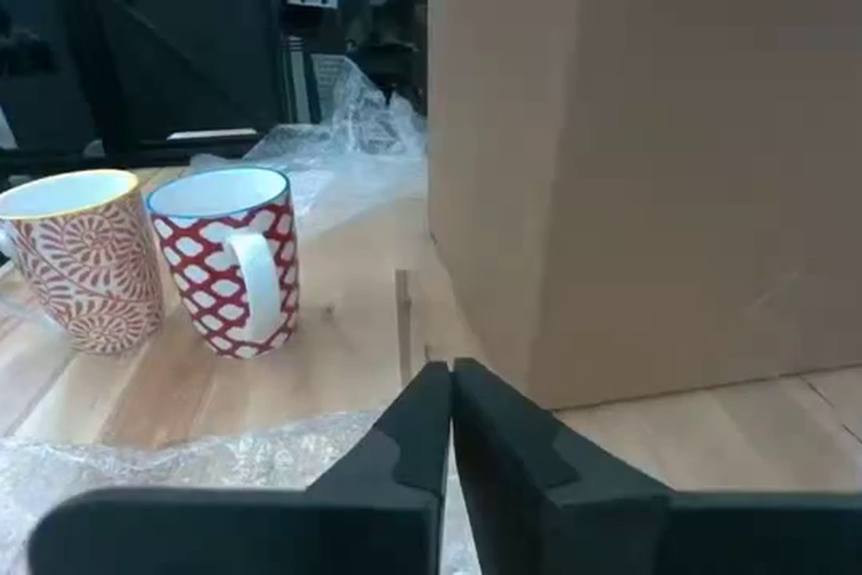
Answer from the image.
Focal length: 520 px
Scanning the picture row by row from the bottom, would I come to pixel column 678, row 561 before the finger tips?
yes
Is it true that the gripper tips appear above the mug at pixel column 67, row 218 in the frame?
no
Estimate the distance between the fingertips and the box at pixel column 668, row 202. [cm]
about 15.0 centimetres
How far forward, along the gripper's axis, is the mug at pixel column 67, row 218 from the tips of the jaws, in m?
about 0.194 metres
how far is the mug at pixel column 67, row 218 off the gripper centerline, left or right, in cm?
20.0 centimetres left
